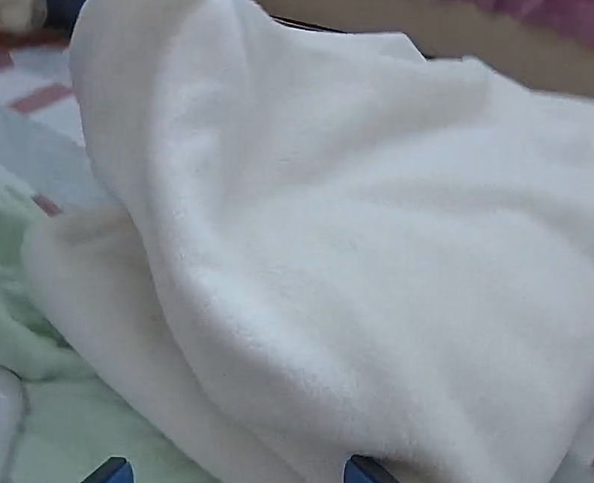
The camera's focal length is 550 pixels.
Of point 591,58 and point 115,434, the more distant from the viewpoint is point 591,58.
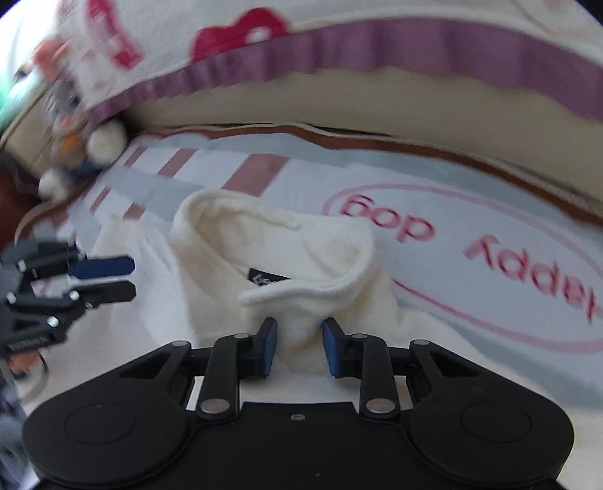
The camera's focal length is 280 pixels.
Of the plush toy at 75,124 and point 436,309, the more distant from the viewpoint is the plush toy at 75,124.
